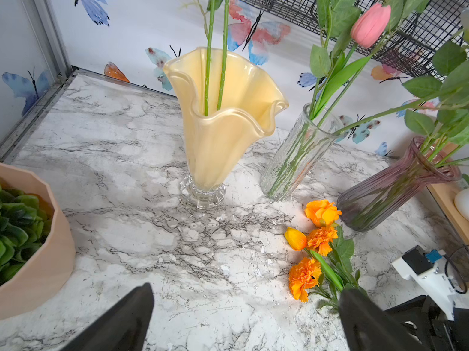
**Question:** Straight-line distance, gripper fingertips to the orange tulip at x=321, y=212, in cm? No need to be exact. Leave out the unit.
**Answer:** 37

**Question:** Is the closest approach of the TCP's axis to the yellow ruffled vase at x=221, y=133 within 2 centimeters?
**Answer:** nope

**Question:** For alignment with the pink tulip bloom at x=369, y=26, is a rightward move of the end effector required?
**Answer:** yep

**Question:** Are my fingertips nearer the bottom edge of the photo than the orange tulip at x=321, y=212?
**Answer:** yep

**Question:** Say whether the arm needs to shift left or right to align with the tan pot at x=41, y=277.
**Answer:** left

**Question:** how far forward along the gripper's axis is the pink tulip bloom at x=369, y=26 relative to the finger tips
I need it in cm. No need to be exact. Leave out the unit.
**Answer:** 25

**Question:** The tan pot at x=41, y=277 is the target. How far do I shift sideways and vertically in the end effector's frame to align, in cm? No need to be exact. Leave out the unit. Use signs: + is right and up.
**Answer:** [-20, -8]

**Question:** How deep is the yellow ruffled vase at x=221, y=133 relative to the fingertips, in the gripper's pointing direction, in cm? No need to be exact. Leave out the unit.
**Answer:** 16

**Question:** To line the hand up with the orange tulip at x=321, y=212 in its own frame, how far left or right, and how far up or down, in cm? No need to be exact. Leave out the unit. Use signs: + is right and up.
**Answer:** [16, -16]

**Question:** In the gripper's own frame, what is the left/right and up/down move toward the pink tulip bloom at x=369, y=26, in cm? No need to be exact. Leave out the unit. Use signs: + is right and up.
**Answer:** [16, 14]

